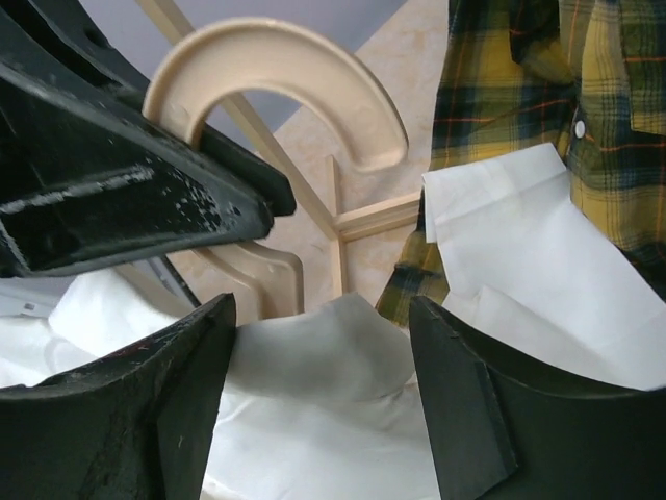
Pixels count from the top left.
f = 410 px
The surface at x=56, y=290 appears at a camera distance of 40 centimeters.
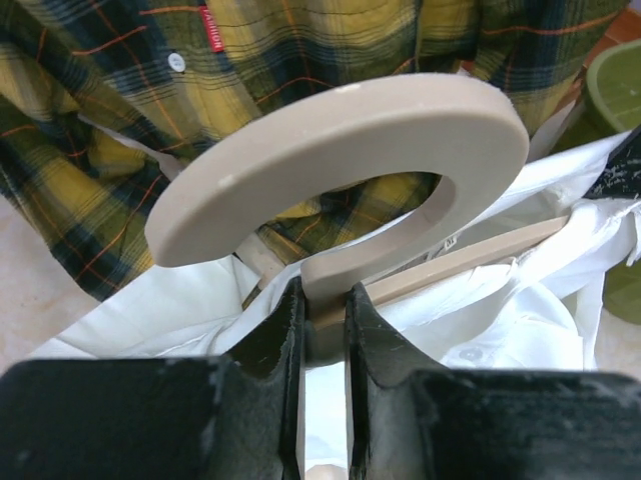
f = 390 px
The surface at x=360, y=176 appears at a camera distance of 8 centimeters.
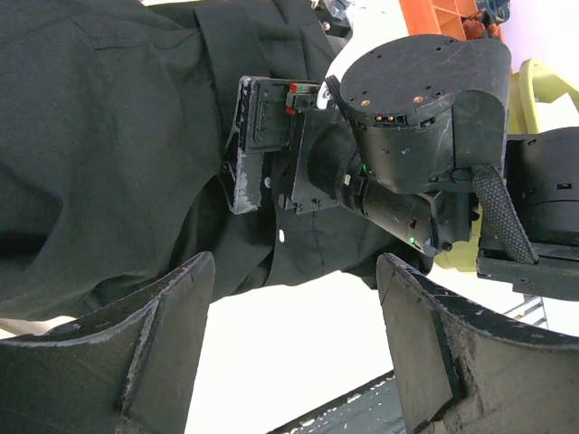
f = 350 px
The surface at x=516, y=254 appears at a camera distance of 16 centimeters.
